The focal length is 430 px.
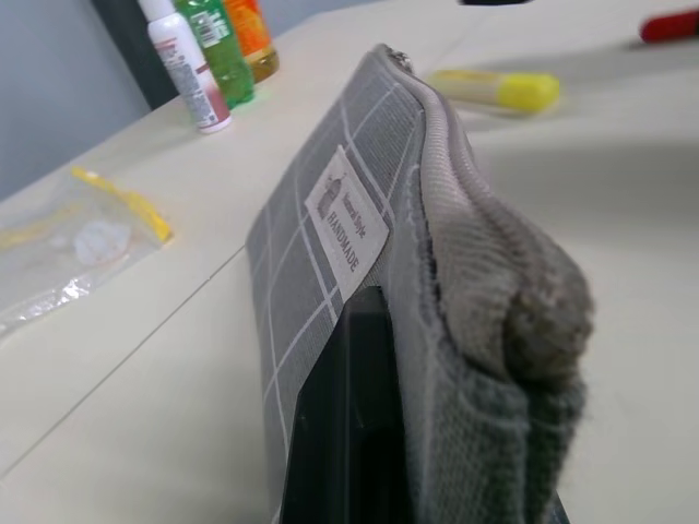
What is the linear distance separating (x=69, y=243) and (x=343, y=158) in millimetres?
266

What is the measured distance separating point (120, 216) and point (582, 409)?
34.1 centimetres

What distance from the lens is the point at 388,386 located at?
6.4 centimetres

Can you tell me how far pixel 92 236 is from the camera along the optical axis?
318mm

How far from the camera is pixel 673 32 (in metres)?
0.304

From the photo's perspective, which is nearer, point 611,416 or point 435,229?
point 435,229

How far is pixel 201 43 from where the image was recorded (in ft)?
1.470

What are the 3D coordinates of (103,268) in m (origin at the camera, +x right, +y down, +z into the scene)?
(-0.165, 0.004, 0.288)

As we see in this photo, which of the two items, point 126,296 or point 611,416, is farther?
point 126,296

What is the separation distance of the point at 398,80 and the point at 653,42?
28.7 centimetres

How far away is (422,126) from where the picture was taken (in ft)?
0.364

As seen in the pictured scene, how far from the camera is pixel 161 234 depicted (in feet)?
0.985

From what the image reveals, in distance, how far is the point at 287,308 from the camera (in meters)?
0.157

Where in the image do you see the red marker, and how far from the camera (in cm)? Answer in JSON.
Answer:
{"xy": [668, 24], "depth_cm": 30.4}

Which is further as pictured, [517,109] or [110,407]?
[517,109]

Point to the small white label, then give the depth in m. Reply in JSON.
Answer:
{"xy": [346, 218], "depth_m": 0.136}

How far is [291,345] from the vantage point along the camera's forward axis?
5.68 inches

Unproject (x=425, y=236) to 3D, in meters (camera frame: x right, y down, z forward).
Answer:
(0.013, -0.004, 0.073)

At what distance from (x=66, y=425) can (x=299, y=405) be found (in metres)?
0.172
